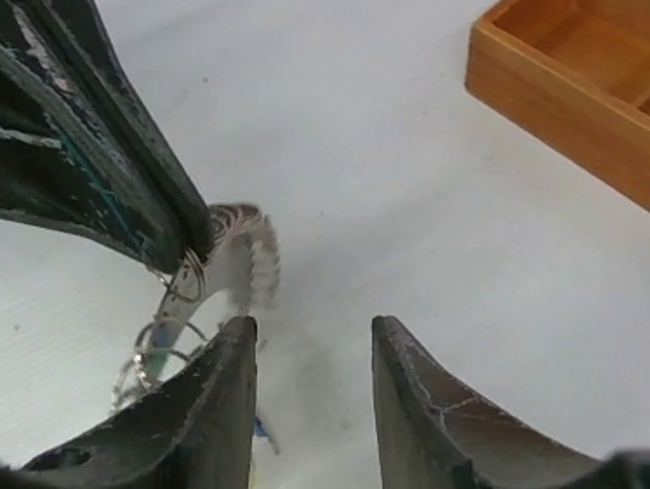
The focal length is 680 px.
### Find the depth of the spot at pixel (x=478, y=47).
approximately 0.335 meters

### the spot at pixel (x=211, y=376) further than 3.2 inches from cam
yep

